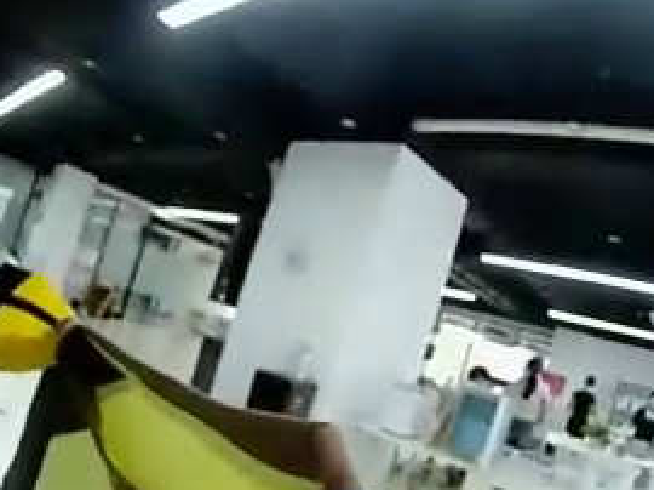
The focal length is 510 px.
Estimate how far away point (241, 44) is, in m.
3.01
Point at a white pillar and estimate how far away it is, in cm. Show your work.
Pixel: (354, 248)
Edge pixels: (316, 381), (385, 146)
Apparent size = √((385 − 316)² + (381 − 146)²) = 245 px
Physical size ≈ 162.0 cm
Depth = focal length × physical size ÷ apparent size = 510 × 162.0 ÷ 245 = 337.2 cm
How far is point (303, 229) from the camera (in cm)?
357.7
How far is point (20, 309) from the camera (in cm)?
22.0
